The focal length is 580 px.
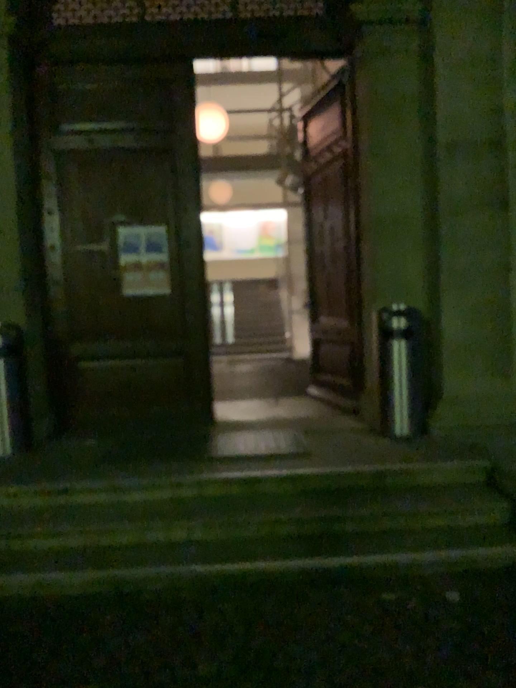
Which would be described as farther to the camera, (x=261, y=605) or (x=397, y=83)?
(x=397, y=83)

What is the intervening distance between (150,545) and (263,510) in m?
0.72

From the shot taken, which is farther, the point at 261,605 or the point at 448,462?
the point at 448,462

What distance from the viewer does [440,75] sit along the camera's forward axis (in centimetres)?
458

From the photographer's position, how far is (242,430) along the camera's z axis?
4.84 meters

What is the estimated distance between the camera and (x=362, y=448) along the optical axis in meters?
4.36

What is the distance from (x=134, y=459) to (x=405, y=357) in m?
2.26

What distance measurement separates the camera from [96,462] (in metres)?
4.24

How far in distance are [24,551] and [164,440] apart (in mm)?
1437

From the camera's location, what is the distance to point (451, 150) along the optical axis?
4605 millimetres

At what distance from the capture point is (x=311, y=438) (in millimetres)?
4613

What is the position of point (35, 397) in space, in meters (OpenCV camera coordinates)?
(-1.80, 0.50, 4.73)

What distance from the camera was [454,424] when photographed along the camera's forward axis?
15.5 feet

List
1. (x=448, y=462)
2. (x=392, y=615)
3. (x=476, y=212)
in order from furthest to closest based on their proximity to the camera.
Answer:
1. (x=476, y=212)
2. (x=448, y=462)
3. (x=392, y=615)

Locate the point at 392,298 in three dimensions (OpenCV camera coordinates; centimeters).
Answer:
(116, -33, 500)

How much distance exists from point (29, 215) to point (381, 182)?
3012mm

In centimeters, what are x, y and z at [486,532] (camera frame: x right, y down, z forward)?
(136, 116, 347)

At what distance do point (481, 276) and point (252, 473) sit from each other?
238 centimetres

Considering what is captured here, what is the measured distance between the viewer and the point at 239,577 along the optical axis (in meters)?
3.18

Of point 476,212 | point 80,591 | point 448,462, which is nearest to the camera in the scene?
point 80,591

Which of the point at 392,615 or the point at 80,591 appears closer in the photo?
the point at 392,615

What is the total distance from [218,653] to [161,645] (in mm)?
273

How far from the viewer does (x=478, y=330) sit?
4668 mm
